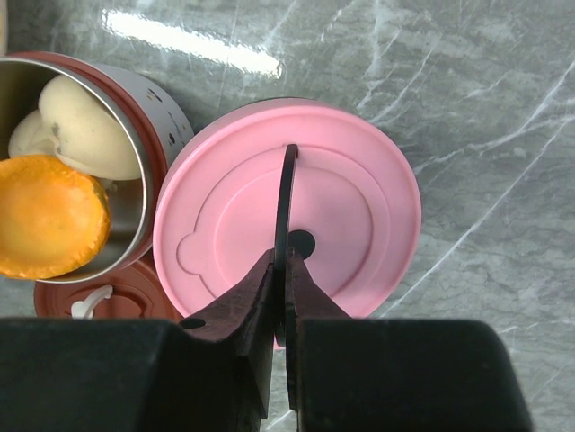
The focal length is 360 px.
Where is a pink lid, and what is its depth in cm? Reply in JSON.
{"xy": [356, 202], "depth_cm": 16.2}
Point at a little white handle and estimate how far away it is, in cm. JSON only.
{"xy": [83, 310], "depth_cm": 25.8}
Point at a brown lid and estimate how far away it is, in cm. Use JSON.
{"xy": [138, 297], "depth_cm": 25.9}
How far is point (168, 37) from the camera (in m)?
0.218
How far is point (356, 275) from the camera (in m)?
0.178
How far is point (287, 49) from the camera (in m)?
0.217
